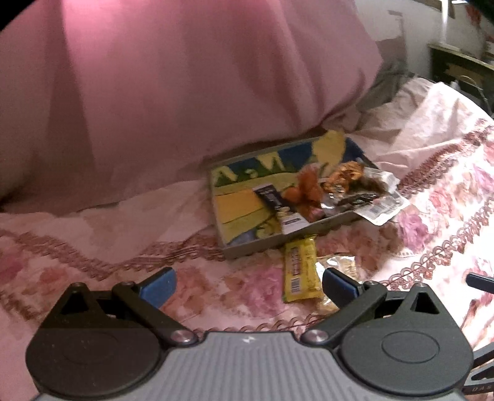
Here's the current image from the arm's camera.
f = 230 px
With the gripper opened to 3.6 cm, will the yellow bar fit between the fingers? Return a boolean. false
Depth reading at the yellow bar? Measure in centimetres. 33.8 cm
